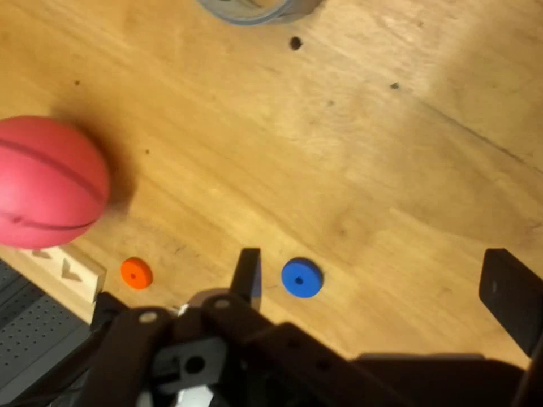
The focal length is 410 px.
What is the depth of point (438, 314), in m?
0.339
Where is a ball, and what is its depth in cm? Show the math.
Location: (31, 183)
Opposite edges: (31, 116), (31, 249)
Size in pixels = 249 − 116 = 133 px
Real size ≈ 11.1 cm
Depth = focal length × real size / size in pixels = 410 × 11.1 / 133 = 34.2 cm
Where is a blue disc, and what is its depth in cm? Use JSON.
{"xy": [301, 277], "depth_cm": 36.9}
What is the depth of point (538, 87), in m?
0.249
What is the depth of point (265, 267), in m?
0.393
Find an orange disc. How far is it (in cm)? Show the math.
Location: (137, 272)
Opposite edges: (123, 261), (148, 286)
Size in pixels = √((148 − 123)² + (286 − 261)²) = 35 px
Real size ≈ 3.9 cm
Depth = focal length × real size / size in pixels = 410 × 3.9 / 35 = 45.7 cm
